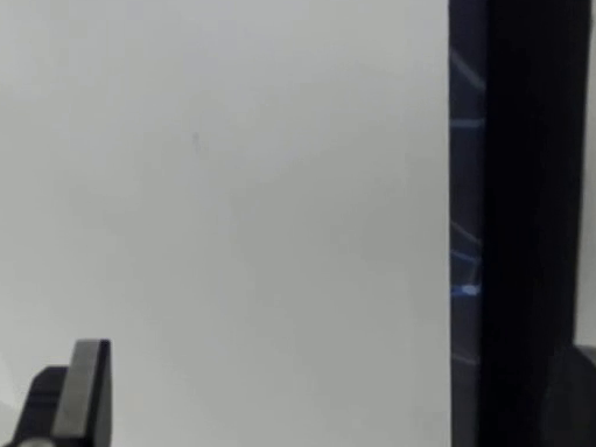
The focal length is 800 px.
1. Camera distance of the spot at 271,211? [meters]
0.208 m.
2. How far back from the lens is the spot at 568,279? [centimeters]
20.3 cm.
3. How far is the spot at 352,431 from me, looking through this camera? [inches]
9.0 in.
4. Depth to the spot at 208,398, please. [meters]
0.258 m.
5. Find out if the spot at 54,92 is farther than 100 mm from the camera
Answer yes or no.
Yes.
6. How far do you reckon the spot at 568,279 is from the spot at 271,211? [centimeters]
7.3 cm.
